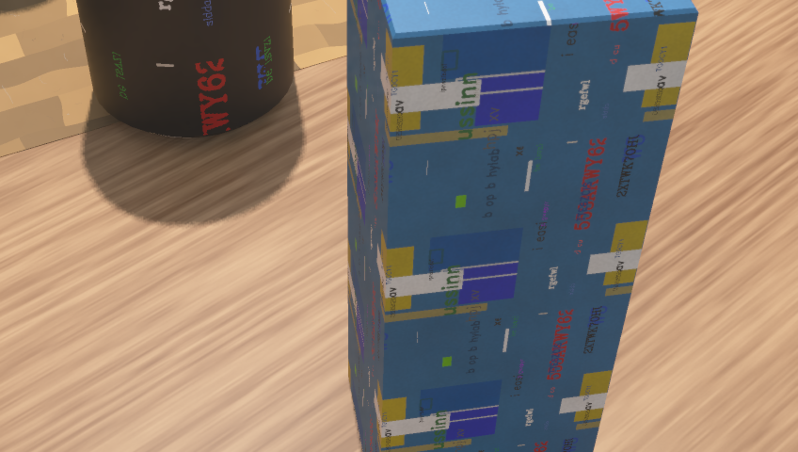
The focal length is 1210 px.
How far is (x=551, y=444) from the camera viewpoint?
36.4cm

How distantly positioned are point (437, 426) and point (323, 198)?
0.551 feet

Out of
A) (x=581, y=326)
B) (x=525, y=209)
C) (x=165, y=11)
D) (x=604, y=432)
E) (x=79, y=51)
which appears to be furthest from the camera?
(x=79, y=51)

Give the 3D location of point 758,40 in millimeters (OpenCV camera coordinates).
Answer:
(173, -89, 580)

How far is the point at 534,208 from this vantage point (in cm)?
29.1

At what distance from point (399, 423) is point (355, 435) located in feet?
0.234

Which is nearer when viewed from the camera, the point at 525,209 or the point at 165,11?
the point at 525,209

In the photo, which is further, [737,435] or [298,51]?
[298,51]

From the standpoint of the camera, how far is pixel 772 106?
1.786 feet

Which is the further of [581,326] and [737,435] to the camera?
[737,435]

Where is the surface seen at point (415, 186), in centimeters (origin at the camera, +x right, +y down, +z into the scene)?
(0.4, -0.9, 27.9)

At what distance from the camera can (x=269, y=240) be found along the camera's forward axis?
18.73 inches

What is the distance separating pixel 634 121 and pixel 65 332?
0.248 meters

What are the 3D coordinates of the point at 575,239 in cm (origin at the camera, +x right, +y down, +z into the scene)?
(4.4, 0.3, 30.1)

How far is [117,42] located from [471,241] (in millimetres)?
241

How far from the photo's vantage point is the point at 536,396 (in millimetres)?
346

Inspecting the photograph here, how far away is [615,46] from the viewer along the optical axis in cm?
26.0

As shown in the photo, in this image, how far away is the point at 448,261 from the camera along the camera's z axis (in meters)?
0.299

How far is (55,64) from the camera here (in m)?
0.552

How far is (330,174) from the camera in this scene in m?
0.504

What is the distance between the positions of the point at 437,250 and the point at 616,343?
0.070m

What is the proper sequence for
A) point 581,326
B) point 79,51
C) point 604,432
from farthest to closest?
1. point 79,51
2. point 604,432
3. point 581,326

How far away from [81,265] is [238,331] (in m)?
0.071
